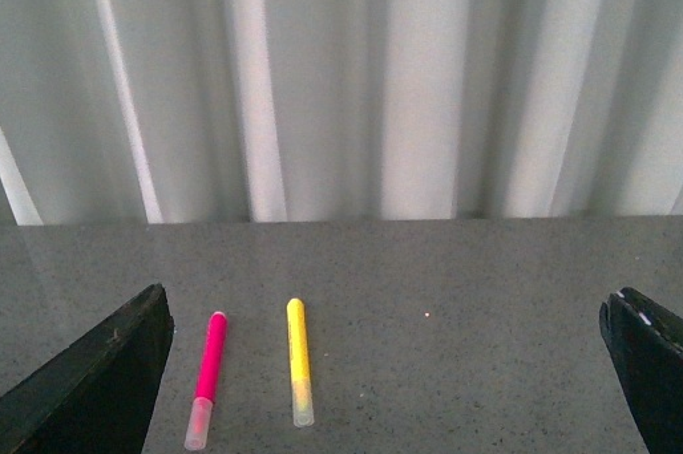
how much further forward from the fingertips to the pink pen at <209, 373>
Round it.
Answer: 22 centimetres
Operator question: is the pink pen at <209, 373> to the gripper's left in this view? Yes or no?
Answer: yes
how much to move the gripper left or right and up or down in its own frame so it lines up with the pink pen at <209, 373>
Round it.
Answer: 11 centimetres to the left and 28 centimetres down
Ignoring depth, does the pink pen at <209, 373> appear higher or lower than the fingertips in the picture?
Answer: lower
